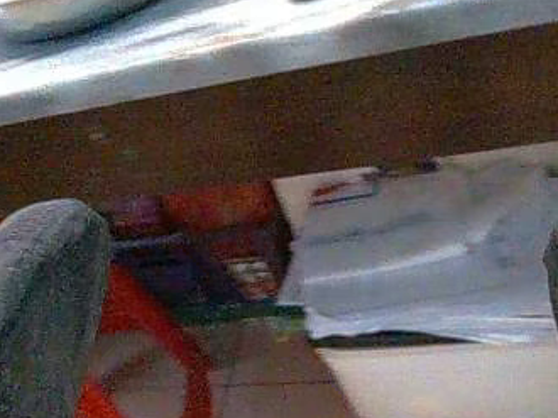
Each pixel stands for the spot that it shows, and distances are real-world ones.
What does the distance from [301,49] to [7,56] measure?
0.478 feet

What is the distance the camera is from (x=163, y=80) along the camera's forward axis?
27.2 cm

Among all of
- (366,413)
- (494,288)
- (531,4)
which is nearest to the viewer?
(531,4)

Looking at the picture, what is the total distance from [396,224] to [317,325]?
0.15 meters

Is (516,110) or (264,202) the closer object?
(516,110)

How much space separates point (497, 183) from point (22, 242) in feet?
2.40

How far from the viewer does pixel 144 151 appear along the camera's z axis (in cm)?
31.3

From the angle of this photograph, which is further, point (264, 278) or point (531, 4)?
point (264, 278)

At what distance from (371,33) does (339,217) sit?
579 mm

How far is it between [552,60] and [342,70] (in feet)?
0.25

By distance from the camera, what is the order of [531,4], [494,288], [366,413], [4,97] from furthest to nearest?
[366,413]
[494,288]
[4,97]
[531,4]

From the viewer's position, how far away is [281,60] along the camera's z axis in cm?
25.7

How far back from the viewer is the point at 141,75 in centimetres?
27.0

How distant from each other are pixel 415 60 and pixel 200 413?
0.72 m

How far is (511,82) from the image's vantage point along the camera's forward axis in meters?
0.26

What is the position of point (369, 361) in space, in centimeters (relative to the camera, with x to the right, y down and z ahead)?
(10.0, 16.8, 75.6)

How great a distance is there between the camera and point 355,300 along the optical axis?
72.7 centimetres

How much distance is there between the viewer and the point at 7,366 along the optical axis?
68mm

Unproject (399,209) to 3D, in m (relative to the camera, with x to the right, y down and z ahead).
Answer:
(0.138, 0.000, 0.785)

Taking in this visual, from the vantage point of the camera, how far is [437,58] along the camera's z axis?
25.2cm

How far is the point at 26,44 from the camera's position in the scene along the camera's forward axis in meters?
0.32

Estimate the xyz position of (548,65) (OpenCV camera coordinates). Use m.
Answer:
(0.099, -0.053, 0.249)

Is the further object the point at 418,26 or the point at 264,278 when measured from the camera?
the point at 264,278
